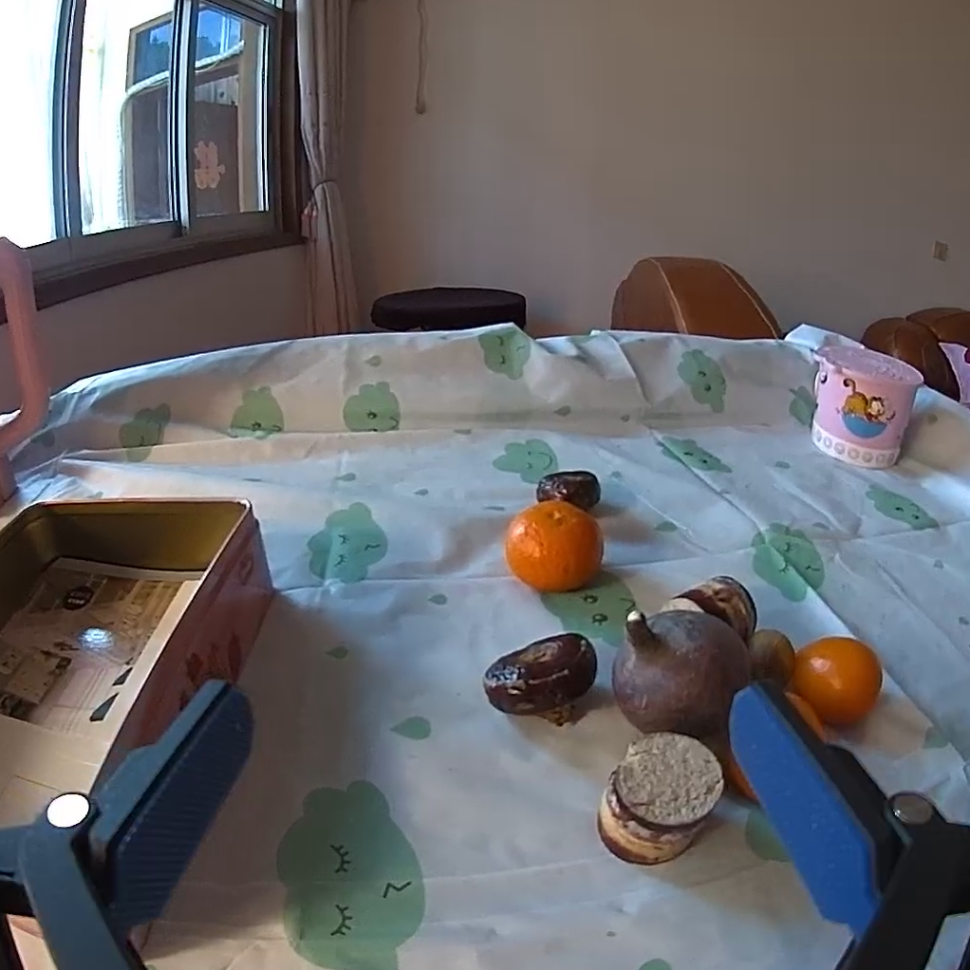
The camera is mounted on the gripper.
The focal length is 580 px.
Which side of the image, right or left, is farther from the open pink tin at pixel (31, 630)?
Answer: Right.
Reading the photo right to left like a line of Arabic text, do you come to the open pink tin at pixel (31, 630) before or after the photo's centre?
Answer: After.
